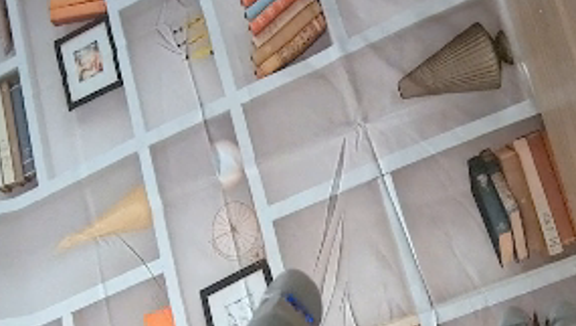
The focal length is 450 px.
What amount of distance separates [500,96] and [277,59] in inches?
11.28

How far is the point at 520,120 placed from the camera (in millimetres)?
479

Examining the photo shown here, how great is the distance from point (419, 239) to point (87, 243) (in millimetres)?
454

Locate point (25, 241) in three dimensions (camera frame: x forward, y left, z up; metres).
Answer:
(0.741, 0.352, -0.111)

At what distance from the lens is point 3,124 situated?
81.8 cm

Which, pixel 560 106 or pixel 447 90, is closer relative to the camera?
pixel 560 106

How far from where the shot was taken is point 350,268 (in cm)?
51.7

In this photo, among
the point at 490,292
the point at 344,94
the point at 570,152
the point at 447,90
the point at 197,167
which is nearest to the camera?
the point at 570,152

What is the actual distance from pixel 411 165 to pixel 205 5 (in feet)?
1.186

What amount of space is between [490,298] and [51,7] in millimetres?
752

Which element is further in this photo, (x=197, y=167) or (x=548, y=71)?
(x=197, y=167)

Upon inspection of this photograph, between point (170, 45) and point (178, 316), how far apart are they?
13.38 inches

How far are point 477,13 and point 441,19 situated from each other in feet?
0.142

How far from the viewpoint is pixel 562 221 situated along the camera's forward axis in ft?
1.424

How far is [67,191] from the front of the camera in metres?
0.729

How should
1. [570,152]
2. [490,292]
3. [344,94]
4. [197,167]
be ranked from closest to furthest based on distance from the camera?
1. [570,152]
2. [490,292]
3. [344,94]
4. [197,167]

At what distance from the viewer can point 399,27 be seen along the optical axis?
0.567 metres

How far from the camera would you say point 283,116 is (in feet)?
1.989

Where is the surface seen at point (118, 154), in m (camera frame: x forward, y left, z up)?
(0.706, 0.217, 0.002)

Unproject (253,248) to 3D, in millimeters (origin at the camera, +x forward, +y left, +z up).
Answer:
(578, 38, -98)

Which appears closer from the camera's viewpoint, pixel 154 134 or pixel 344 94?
pixel 344 94

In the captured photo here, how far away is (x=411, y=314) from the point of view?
47.4cm

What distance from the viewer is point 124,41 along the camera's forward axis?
0.754m
